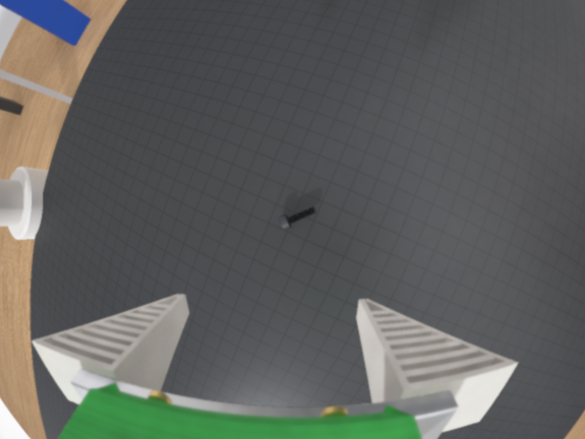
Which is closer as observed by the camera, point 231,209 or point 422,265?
point 422,265

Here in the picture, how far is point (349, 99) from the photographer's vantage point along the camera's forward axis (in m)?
0.175

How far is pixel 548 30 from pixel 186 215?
0.364m

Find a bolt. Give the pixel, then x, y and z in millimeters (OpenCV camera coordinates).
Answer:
(295, 217), at (2, -1, 176)

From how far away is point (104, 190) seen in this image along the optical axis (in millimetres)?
214

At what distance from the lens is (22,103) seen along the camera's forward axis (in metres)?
1.503

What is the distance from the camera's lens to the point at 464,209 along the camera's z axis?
0.532ft

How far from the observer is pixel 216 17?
0.193m

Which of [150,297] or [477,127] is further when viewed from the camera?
[150,297]

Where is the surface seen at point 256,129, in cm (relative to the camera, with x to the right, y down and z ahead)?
(-2.5, -6.2, 18.7)

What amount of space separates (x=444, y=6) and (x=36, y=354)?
0.629m

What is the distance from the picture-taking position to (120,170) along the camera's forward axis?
0.210 meters

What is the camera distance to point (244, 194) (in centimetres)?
18.9

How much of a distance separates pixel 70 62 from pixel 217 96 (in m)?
2.212

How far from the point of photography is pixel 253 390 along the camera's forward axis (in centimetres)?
19.0

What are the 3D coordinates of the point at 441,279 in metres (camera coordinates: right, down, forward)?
(0.098, 0.041, 0.166)

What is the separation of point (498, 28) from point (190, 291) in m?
0.330
